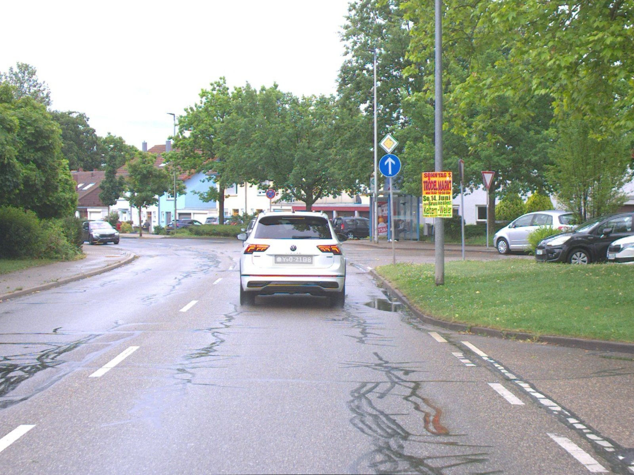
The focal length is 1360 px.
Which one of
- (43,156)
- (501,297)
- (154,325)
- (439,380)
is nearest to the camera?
(439,380)

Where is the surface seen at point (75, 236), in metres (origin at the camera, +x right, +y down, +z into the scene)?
(-8.32, -0.03, 46.86)

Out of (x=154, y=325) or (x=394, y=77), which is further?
(x=394, y=77)

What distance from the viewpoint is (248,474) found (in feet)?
27.1

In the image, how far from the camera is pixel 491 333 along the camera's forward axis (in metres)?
18.0

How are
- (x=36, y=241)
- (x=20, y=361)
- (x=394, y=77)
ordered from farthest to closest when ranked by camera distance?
(x=394, y=77) → (x=36, y=241) → (x=20, y=361)

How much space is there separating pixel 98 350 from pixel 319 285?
6891mm

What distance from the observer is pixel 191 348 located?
1598 centimetres

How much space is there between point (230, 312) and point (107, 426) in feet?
39.2

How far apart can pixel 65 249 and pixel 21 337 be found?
2890 centimetres

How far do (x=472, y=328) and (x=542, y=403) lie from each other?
7.10 metres

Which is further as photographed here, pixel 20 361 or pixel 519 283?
pixel 519 283

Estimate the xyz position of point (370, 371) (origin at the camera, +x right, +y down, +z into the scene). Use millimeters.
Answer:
(548, 1369, 14011)

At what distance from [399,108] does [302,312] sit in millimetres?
43827

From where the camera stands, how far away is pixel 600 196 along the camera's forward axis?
3760cm

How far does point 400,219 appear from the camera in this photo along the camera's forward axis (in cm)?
6497

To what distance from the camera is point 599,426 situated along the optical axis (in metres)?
10.4

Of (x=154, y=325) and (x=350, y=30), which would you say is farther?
(x=350, y=30)

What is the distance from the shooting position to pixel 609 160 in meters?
37.1

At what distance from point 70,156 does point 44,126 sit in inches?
79.6

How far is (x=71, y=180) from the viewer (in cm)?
4774

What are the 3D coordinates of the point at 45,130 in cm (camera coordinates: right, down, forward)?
(-800, -314, 3995)

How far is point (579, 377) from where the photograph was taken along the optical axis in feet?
44.5
